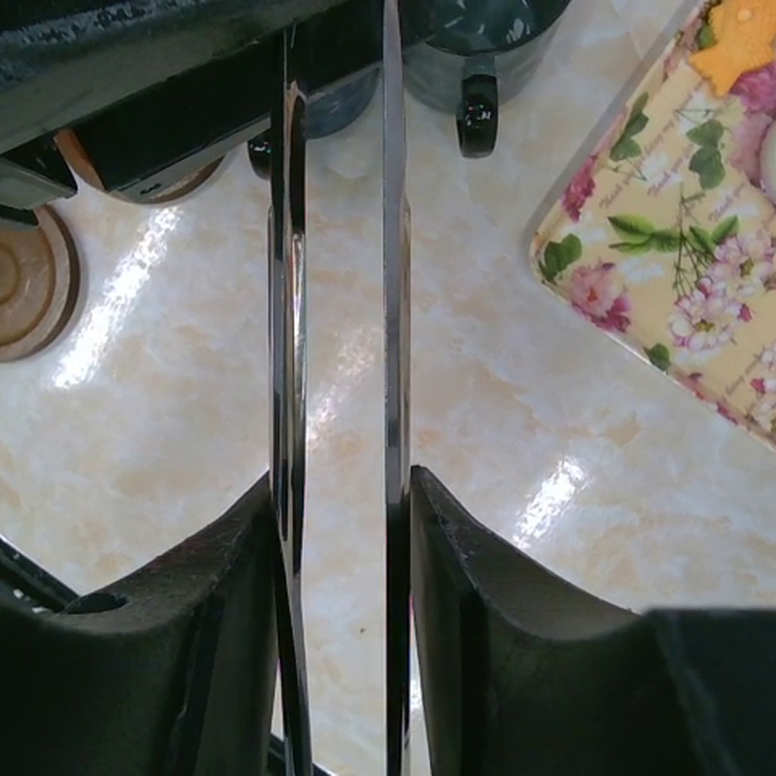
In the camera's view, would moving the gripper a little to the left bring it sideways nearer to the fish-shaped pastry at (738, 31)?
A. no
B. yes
A.
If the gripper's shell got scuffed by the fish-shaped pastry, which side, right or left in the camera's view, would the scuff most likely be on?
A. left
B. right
B.
